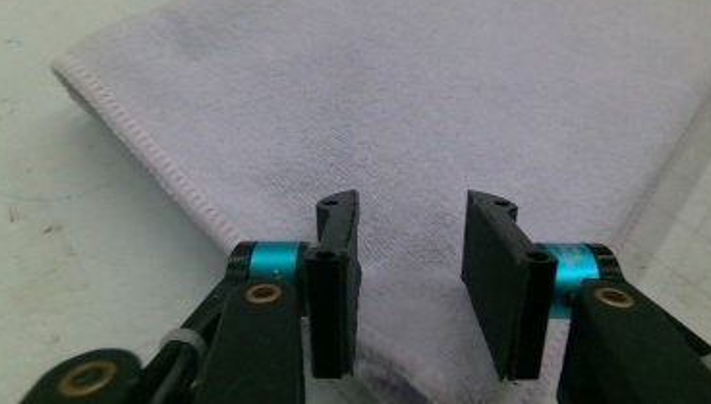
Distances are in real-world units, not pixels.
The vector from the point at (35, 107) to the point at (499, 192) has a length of 16.7 centimeters.
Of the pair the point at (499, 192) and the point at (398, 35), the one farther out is the point at (398, 35).
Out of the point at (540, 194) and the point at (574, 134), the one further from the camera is the point at (574, 134).
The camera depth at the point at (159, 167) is 12.4 centimeters.
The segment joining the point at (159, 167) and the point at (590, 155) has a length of 13.4 centimeters.
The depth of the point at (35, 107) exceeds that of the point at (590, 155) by 2.6 centimeters.
